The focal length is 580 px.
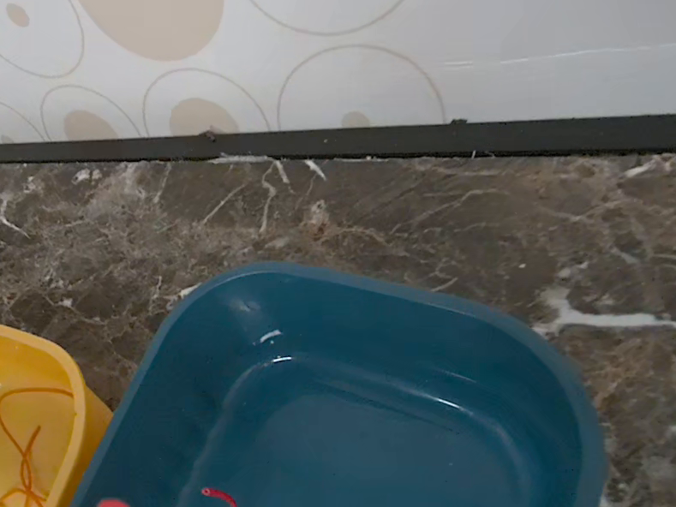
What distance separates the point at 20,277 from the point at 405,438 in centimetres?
28.5

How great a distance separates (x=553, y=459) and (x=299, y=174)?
0.665 feet

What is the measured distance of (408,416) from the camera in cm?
27.2

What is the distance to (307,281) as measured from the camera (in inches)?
9.73

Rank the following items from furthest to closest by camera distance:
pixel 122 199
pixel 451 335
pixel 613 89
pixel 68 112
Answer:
pixel 68 112 > pixel 122 199 > pixel 613 89 > pixel 451 335

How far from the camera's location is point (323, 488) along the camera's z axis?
0.858 feet

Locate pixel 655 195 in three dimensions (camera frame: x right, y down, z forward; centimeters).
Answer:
(12.8, -2.1, 31.1)

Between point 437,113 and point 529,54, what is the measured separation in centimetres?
5.4

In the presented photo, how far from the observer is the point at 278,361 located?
29.2 cm

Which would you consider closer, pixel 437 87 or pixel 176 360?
pixel 176 360

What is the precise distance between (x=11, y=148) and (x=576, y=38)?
0.44 m

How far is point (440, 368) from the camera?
0.26 metres

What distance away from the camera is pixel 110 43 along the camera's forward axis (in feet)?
1.28

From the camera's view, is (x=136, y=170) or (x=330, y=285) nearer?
(x=330, y=285)

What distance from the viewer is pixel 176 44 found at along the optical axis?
379 mm

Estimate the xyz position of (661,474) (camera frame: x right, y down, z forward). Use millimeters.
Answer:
(110, 77, 250)

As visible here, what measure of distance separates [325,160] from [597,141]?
0.431 feet

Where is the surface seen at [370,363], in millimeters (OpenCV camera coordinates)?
(12, 47, 275)

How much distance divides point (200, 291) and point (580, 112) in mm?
229

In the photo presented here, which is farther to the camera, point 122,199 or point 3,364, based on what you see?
point 122,199

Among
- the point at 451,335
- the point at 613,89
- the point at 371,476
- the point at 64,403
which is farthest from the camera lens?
the point at 613,89

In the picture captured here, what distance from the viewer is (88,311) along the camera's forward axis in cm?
34.8

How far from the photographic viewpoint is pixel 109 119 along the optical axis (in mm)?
450
